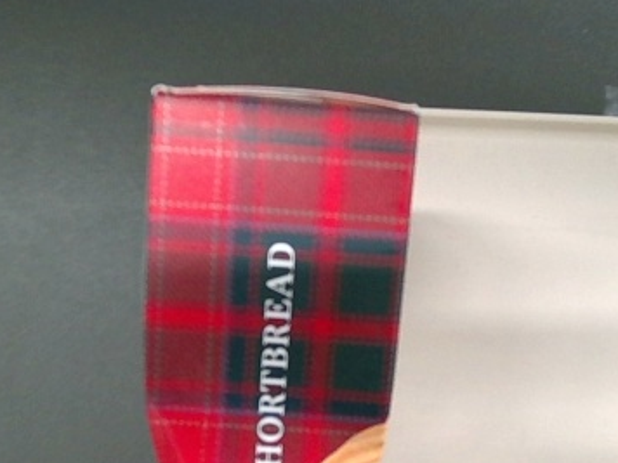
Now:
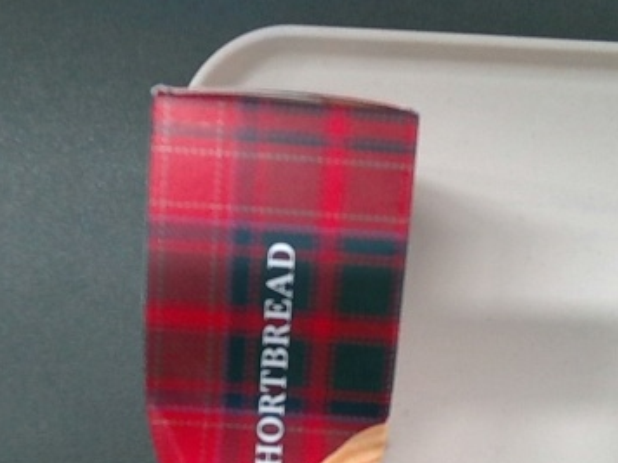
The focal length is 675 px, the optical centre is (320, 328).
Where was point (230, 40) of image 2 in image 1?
hidden
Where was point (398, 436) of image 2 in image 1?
hidden
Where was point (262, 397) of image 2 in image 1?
moved
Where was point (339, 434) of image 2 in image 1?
moved
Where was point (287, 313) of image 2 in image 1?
moved
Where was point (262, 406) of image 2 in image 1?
moved
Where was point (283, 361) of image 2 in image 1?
moved
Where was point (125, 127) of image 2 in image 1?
hidden
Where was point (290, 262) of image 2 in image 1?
moved
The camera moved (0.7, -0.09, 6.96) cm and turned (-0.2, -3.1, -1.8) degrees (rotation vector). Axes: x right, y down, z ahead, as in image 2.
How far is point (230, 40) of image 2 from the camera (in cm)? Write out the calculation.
Match in image 1: hidden, so can't triangulate
Depth by eye ~ 20.7 cm
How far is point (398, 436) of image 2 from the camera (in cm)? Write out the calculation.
Match in image 1: hidden, so can't triangulate
Depth by eye ~ 22.2 cm
